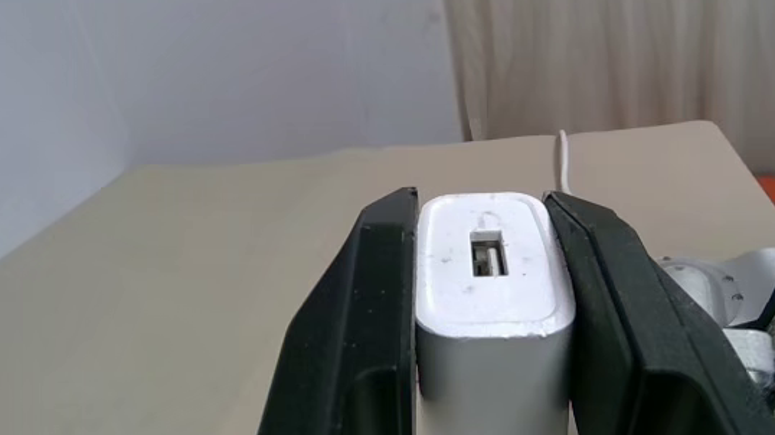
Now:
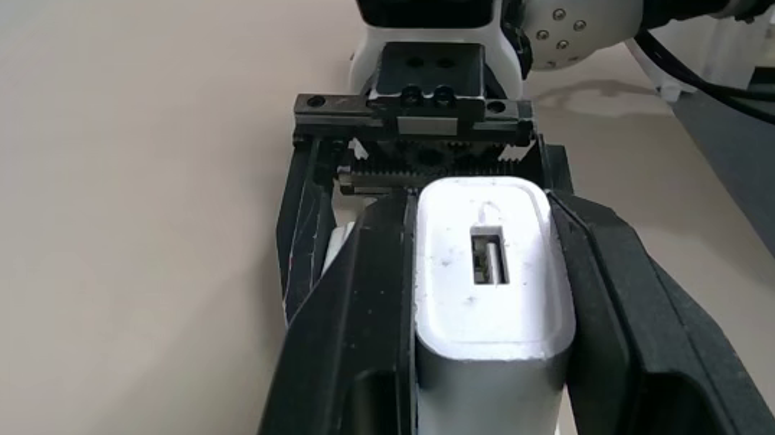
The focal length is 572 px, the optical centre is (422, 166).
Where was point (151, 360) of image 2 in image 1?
out of view
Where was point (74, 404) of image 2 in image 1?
out of view
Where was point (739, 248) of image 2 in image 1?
out of view
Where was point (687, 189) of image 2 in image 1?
out of view
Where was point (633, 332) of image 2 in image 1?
on the gripper
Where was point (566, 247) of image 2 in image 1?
on the gripper
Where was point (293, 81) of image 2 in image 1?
hidden
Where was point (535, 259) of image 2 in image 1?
moved
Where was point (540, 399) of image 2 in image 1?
on the gripper
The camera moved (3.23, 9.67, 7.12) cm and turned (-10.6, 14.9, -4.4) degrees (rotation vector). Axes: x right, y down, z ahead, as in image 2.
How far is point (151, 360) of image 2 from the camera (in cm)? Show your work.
In image 1: out of view, so can't triangulate
Estimated depth ≈ 17.0 cm
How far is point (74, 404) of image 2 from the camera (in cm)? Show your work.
In image 1: out of view, so can't triangulate
Estimated depth ≈ 15.8 cm
